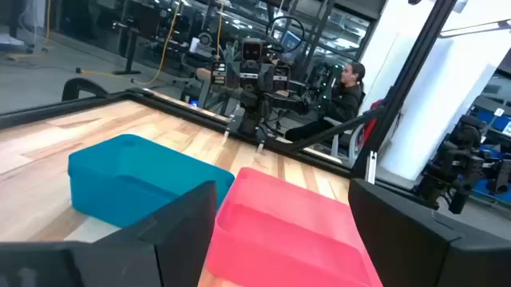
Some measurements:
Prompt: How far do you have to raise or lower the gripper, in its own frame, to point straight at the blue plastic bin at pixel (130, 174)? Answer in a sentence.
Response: Shift 132 mm down.

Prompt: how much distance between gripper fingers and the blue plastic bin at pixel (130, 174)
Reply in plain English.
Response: Distance from the fingertips to the blue plastic bin at pixel (130, 174): 379 mm.

